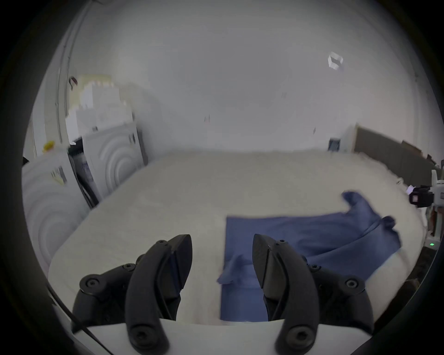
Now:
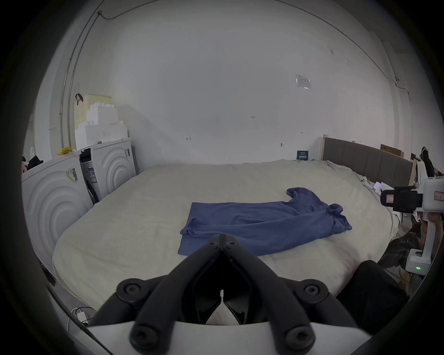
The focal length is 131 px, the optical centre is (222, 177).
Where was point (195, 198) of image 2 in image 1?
[228, 207]
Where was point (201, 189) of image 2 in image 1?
[233, 191]
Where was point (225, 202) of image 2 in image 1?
[274, 214]
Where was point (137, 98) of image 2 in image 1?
[143, 75]
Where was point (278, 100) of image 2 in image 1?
[311, 80]
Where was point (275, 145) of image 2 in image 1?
[307, 130]
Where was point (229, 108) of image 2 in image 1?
[257, 84]
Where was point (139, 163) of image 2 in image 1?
[148, 150]
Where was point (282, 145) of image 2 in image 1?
[315, 132]
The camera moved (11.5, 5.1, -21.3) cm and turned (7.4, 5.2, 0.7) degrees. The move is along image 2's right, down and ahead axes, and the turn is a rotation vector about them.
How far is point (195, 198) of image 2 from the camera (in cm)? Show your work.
Same point in image 1: (228, 207)
Lens distortion: small
With the camera's turn undone = (228, 207) rotated by (-7.4, -5.2, -0.7) degrees = (217, 225)
Parallax in y = 225 - 198 = 27 px
Pixels from centre = 225 - 177 = 48 px
Depth = (focal length * move down - pixels from centre * move ahead) / parallax = (131 * 5.1 - 48 * (-21.3)) / 27 = (668.1 - (-1022.4)) / 27 = 1690.5 / 27 = 62.6 cm
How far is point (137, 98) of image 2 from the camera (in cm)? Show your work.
Same point in image 1: (143, 75)
Lens distortion: too large to triangulate
Depth by eye ~ 103.5 cm
